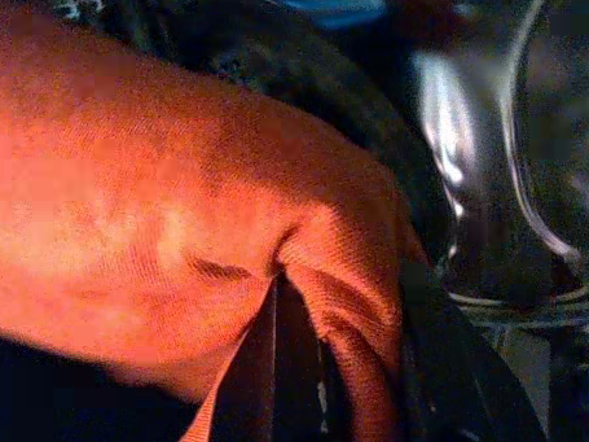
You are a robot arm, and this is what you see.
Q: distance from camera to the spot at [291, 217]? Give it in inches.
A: 3 inches
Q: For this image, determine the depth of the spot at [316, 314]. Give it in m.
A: 0.08 meters
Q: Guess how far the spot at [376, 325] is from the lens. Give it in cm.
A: 8 centimeters
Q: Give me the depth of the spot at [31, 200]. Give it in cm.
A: 11 centimeters
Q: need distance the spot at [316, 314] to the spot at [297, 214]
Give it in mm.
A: 18 millimeters
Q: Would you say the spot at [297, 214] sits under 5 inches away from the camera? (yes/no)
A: yes
